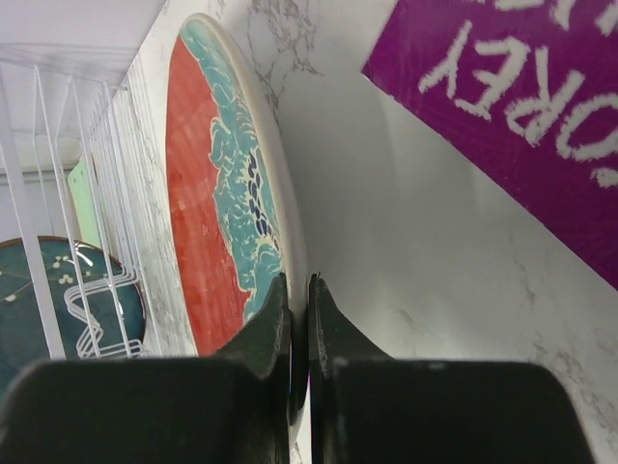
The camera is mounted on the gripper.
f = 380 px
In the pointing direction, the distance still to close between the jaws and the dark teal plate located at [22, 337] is 11 cm.
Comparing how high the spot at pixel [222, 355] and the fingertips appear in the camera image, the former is lower.
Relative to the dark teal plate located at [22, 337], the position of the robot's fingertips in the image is higher.
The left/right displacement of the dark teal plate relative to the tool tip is 33 cm to the left.
